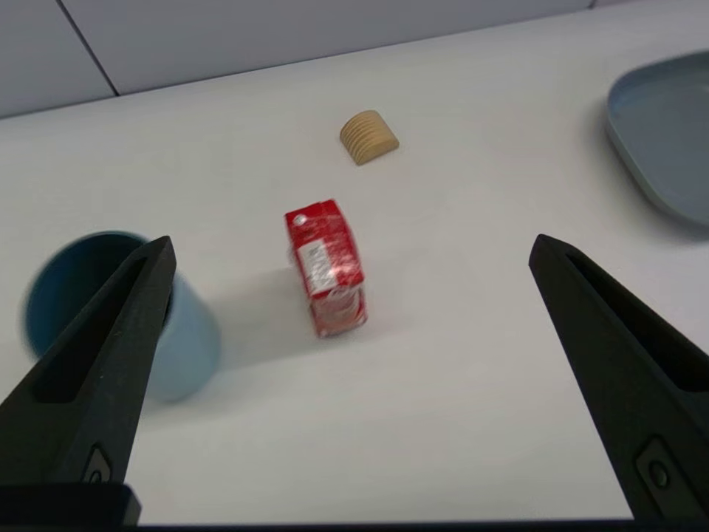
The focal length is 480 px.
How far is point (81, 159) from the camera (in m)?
0.373
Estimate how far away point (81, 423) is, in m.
0.070
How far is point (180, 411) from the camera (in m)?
0.298
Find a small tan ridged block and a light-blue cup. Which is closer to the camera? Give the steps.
Small tan ridged block: pixel (366, 137), depth ≈ 35.3 cm
Light-blue cup: pixel (84, 263), depth ≈ 23.5 cm
Comparison: 23.5 < 35.3
Closer: light-blue cup
